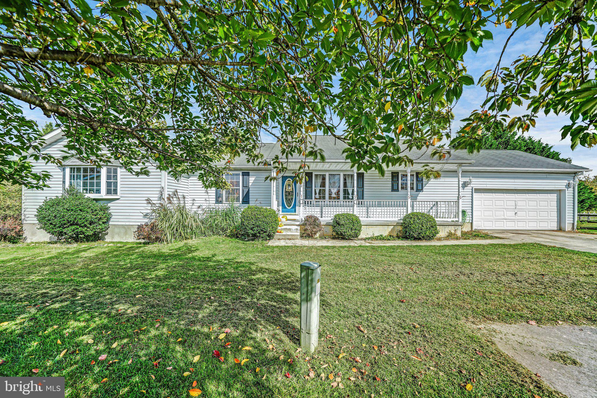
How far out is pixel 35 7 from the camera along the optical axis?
2.34 m

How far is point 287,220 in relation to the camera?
37.9 feet

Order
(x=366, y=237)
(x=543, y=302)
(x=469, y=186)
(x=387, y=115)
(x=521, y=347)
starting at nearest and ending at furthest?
(x=387, y=115) < (x=521, y=347) < (x=543, y=302) < (x=366, y=237) < (x=469, y=186)

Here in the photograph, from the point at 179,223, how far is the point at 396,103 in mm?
9603

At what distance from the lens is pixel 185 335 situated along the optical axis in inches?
115

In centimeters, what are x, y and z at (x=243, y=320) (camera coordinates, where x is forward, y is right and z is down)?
(329, -80, 176)

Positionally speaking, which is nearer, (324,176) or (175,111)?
(175,111)

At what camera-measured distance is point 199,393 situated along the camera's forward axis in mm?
2047

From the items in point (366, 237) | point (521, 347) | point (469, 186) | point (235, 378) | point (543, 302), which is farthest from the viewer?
point (469, 186)

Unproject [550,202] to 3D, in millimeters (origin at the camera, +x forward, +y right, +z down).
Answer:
(12695, 14115, 179)

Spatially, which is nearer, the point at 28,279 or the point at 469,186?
the point at 28,279

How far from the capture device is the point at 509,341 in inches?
114

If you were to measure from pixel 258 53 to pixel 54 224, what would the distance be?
38.0 ft

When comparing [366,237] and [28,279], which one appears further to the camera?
[366,237]

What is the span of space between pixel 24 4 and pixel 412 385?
4092 mm

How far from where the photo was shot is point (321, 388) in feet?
7.07

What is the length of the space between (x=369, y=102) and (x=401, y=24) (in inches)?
31.3

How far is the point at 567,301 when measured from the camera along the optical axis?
4.02 metres

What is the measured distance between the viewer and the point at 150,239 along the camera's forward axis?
9.10 metres

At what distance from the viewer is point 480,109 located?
2.49 meters

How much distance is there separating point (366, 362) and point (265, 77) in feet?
10.5

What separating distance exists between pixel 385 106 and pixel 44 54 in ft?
9.84

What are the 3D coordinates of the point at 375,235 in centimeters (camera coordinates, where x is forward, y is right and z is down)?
(1082, 369, 172)
